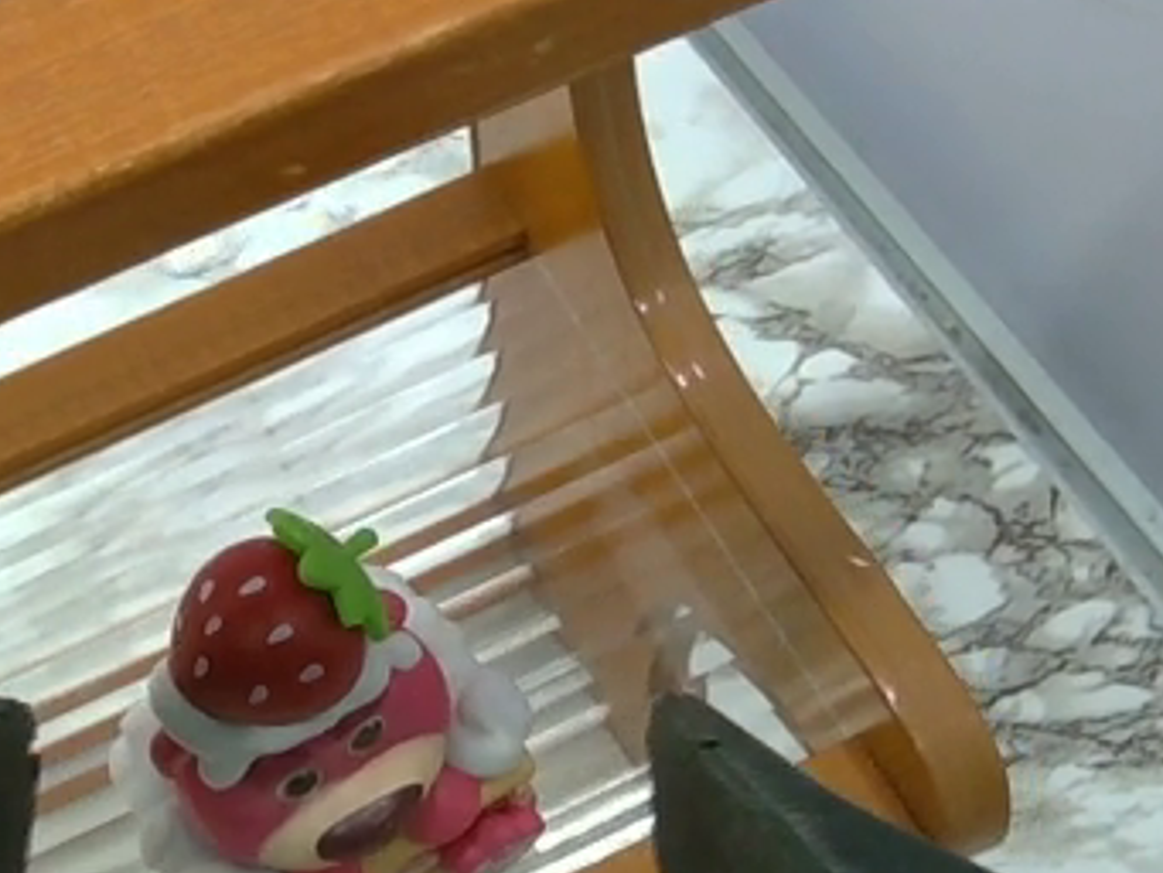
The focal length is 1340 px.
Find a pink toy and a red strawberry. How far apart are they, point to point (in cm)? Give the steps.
Pink toy: at (318, 751), depth ~ 15.7 cm
Red strawberry: at (264, 653), depth ~ 14.7 cm
Gap across the image ~ 1.3 cm
Depth gap = 15.7 - 14.7 = 1.0 cm
Straight-line distance = sqrt(gap across the image**2 + depth gap**2) = sqrt(1.3**2 + 1.0**2) = 1.6 cm
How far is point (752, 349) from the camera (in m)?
0.417
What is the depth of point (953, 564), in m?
0.377
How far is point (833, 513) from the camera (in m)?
0.195
